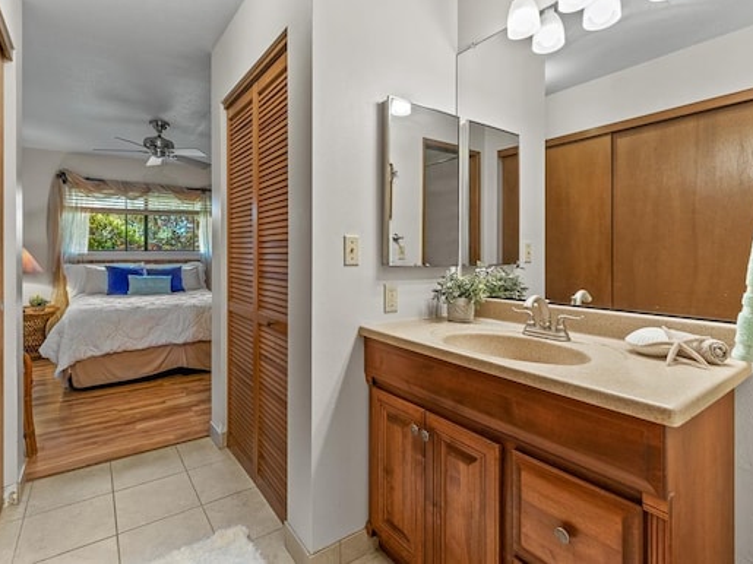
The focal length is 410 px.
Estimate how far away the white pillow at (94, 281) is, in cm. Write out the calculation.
Edges: (94, 265), (94, 294)
Physical span ~ 35.0 cm
Apparent span = 294 - 265 = 29 px
Distance = focal length * physical span / apparent span = 410 * 35.0 / 29 = 494.8 cm
